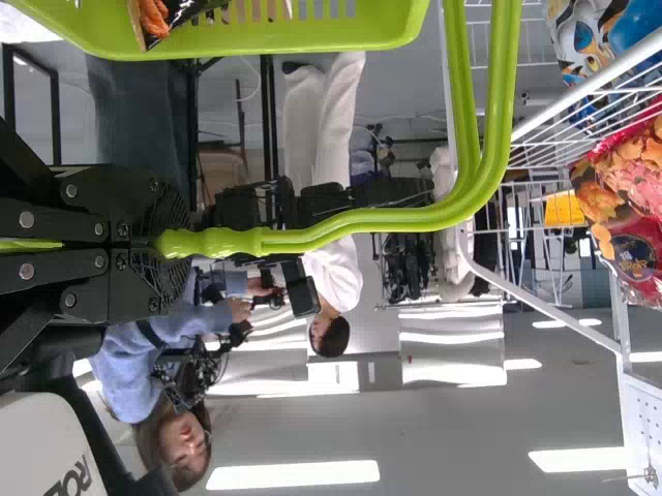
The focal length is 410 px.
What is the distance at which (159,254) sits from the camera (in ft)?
0.558

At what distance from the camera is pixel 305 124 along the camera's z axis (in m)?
1.741

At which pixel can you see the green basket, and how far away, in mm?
[310, 38], 391 mm

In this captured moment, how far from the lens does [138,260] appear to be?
0.159m

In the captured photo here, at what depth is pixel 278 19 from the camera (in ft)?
1.274

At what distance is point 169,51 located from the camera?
0.386m

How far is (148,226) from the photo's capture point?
0.168 m
